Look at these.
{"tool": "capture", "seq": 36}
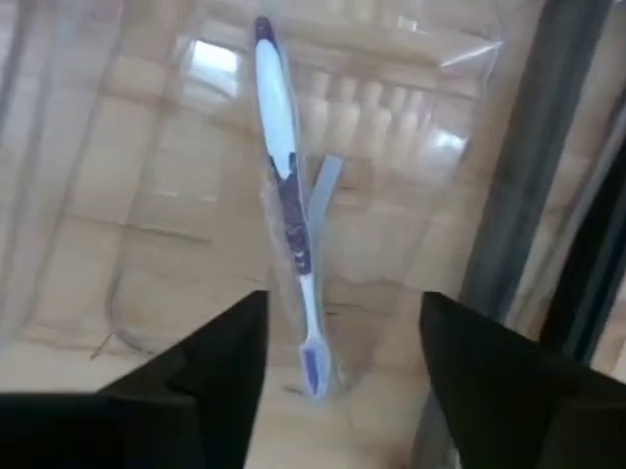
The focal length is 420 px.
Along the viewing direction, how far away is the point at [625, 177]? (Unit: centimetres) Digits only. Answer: 21.5
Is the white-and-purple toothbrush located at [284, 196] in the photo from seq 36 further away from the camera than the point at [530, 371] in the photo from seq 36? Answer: Yes.
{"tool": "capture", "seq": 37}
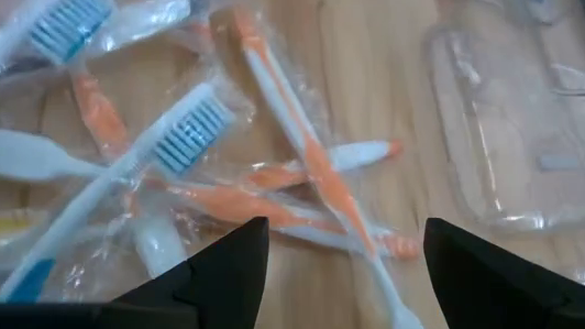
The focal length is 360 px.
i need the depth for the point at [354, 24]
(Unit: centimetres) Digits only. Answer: 21.5
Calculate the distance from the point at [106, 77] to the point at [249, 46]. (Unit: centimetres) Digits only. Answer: 6.2
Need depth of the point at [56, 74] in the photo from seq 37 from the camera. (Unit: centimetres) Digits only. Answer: 12.0
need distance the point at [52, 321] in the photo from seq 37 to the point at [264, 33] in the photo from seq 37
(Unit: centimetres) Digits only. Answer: 17.0
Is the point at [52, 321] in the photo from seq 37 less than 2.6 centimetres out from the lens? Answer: No.
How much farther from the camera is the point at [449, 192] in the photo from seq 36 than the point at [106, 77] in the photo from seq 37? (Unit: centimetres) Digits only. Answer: 7.8
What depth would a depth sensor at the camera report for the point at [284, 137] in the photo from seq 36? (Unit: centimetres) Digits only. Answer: 19.8
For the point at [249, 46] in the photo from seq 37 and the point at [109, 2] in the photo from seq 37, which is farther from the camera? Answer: point at [249, 46] in the photo from seq 37
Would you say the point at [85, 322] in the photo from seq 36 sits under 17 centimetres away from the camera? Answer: No.
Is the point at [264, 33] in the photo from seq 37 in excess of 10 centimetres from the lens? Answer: Yes.
